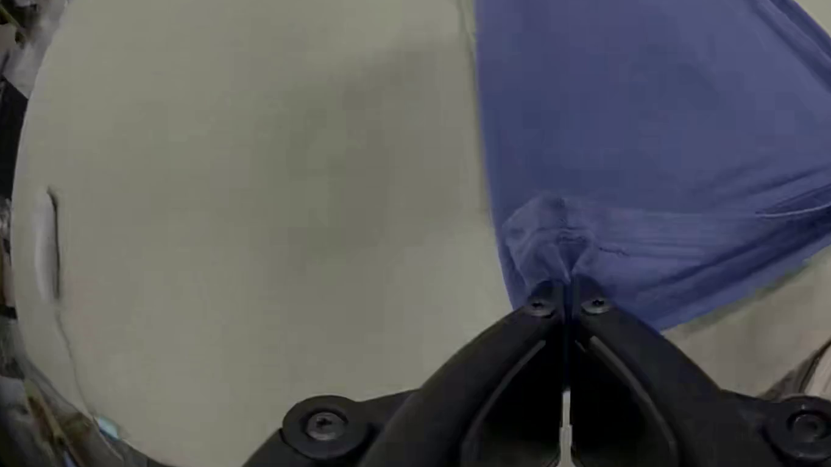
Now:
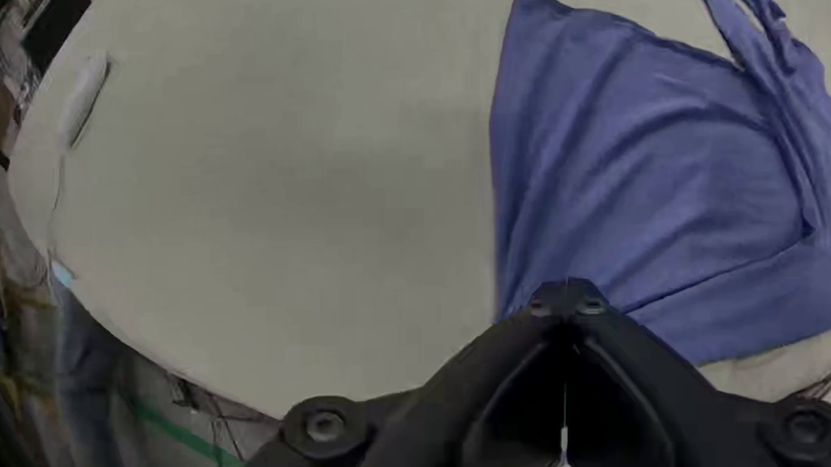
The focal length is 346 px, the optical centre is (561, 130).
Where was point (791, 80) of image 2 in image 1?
[769, 2]
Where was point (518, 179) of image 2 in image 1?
moved
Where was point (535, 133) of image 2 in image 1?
moved
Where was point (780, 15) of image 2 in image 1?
out of view
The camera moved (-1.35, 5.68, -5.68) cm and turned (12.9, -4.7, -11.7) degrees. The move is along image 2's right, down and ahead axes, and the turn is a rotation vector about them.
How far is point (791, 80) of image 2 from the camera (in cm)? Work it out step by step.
In image 1: (769, 2)
Lens distortion: too large to triangulate
Depth ≈ 44.1 cm
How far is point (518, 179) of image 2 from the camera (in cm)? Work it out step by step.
In image 1: it moved, so can't triangulate
Depth ≈ 26.6 cm
